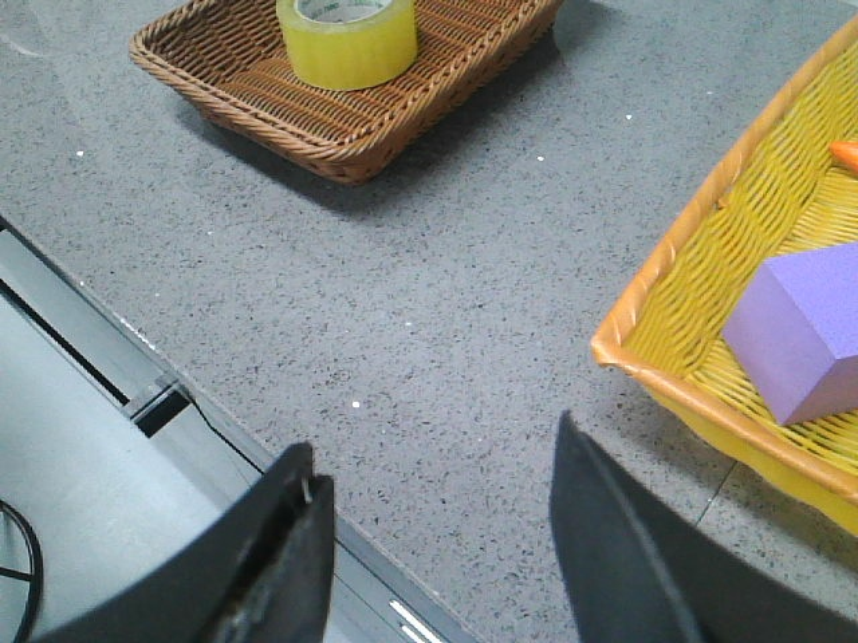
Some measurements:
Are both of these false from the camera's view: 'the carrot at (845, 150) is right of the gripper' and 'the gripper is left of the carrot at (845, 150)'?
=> no
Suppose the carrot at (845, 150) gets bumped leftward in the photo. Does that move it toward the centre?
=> yes
